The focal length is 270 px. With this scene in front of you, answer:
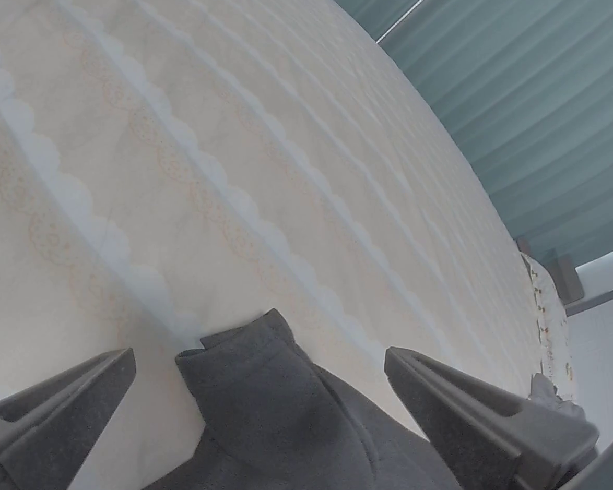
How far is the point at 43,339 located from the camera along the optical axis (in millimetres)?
68

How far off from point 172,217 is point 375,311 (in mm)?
157

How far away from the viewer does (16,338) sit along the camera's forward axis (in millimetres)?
61

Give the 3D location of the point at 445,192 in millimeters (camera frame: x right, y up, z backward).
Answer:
(270, 96, -498)

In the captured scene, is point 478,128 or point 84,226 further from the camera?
point 478,128

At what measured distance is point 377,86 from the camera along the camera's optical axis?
502 millimetres

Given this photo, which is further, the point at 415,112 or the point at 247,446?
the point at 415,112

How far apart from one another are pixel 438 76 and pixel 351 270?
1378 millimetres

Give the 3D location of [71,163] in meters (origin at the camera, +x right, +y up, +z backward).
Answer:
(-0.108, 0.037, -0.093)

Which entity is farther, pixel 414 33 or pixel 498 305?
pixel 414 33

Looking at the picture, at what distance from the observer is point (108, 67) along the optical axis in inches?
4.66

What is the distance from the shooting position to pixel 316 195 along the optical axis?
20.7cm

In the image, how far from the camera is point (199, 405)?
99 mm

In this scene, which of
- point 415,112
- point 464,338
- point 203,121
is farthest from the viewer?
point 415,112

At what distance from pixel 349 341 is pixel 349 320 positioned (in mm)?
14

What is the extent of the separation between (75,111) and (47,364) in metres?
0.124

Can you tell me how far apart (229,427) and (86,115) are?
167 mm

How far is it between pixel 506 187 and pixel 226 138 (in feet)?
5.276

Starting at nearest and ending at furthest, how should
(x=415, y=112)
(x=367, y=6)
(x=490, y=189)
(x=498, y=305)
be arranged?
1. (x=498, y=305)
2. (x=415, y=112)
3. (x=367, y=6)
4. (x=490, y=189)

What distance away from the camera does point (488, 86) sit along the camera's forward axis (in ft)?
3.446

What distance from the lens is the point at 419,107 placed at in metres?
0.738

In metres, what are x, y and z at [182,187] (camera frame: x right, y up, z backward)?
(-0.065, 0.030, -0.132)

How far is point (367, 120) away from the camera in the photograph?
1.162 feet
